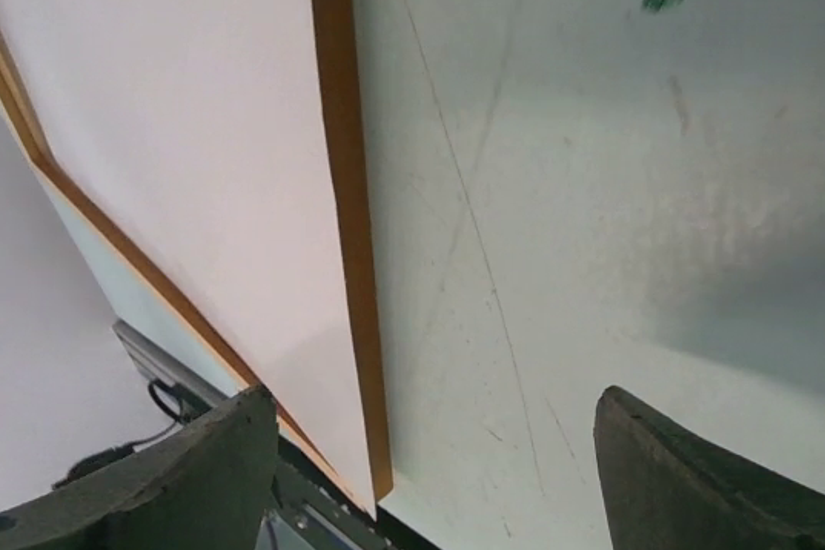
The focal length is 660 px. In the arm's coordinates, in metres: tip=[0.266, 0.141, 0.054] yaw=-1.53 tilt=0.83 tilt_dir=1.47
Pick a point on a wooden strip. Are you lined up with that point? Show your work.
Wooden strip: pixel (366, 334)
Where the gripper would land if lowered vertically: (564, 299)
Offset right in the picture ≈ -0.081 m
Offset up in the picture ≈ -0.071 m
Picture right, in the arm's axes = (cos(yaw), sin(yaw)) = (cos(-1.53), sin(-1.53)) = (0.041, -0.999)
Picture up, in the arm's axes = (-sin(yaw), cos(yaw)) = (0.999, 0.041)
Move = offset right · picture right + offset up · picture up = -0.081 · (0.041, -0.999) + (-0.071) · (0.999, 0.041) = (-0.074, 0.078) m
Target = tip + move = (0.266, 0.141) + (-0.074, 0.078) = (0.192, 0.219) m
Length of the move = √((-0.074)² + 0.078²) = 0.108 m
Lined up (within 0.02 m)? 0.108 ≥ 0.02, so no
